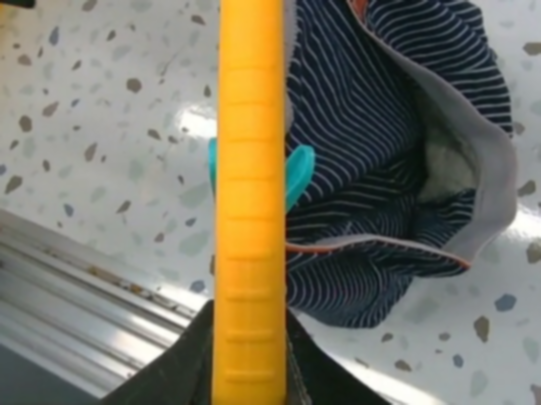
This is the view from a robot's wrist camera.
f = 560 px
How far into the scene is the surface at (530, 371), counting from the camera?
414 mm
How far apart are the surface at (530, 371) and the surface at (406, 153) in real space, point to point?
191 mm
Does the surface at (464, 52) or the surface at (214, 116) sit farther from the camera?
the surface at (214, 116)
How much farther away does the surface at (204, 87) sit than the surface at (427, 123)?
155 mm
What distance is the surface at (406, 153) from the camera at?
386 mm
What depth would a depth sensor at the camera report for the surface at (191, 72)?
551 mm
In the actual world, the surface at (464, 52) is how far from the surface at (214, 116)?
245 mm
